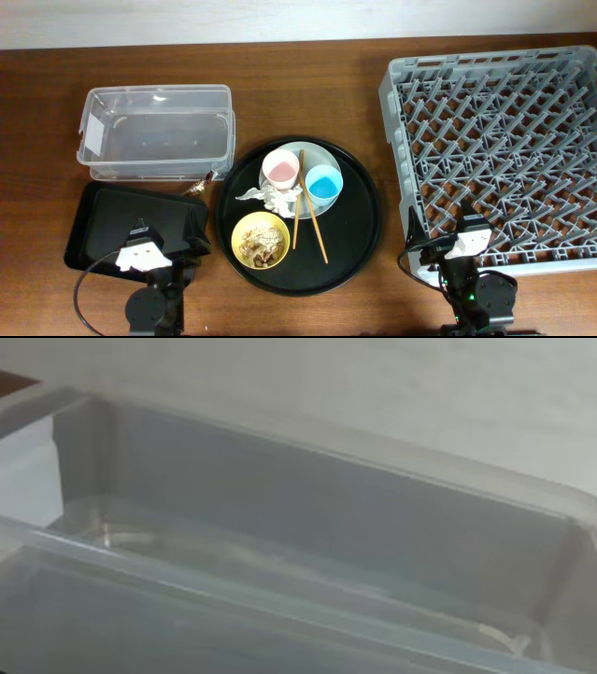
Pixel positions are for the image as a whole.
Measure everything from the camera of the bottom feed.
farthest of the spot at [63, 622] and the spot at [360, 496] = the spot at [360, 496]
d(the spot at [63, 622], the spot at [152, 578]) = 55 mm
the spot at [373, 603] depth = 435 mm
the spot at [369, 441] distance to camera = 608 mm
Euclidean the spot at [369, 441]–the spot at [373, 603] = 210 mm
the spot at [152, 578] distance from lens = 267 mm
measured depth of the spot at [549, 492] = 391 mm
